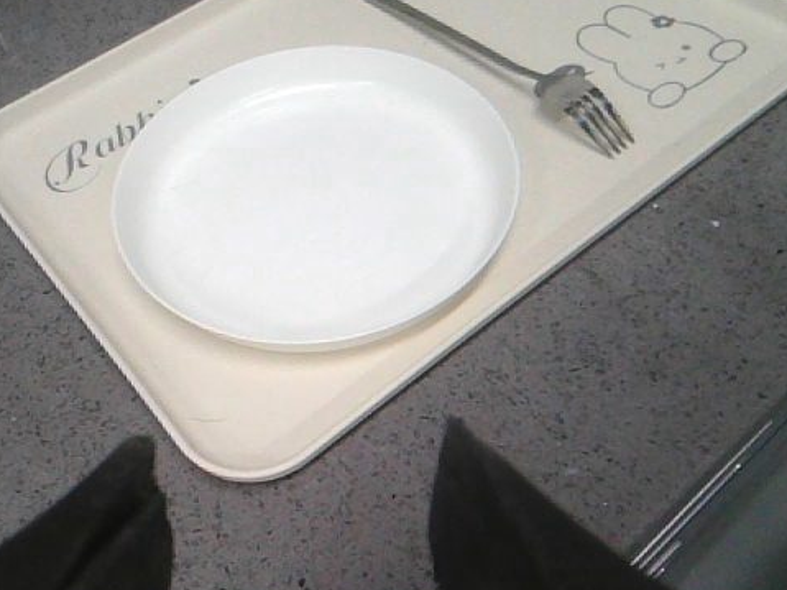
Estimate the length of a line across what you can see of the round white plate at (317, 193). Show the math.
Physical size ≈ 18.1 cm
Edges: (114, 198), (516, 198)
Apparent size = 516 − 114 = 402 px
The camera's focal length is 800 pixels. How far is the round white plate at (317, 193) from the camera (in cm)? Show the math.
Depth = focal length × physical size / apparent size = 800 × 18.1 / 402 = 36.0 cm
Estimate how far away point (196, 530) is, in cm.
29.1
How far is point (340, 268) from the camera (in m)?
0.350
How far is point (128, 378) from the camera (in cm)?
31.9
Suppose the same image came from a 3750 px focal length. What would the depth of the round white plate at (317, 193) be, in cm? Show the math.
Depth = focal length × physical size / apparent size = 3750 × 18.1 / 402 = 168.8 cm
